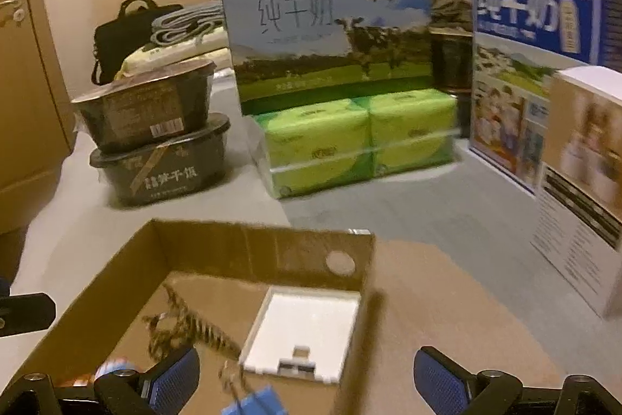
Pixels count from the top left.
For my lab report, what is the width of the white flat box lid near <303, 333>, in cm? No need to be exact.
8
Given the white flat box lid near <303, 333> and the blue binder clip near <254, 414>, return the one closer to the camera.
blue binder clip
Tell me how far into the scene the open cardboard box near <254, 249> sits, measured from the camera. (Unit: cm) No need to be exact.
35
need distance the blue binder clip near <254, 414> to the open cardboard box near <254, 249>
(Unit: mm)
148
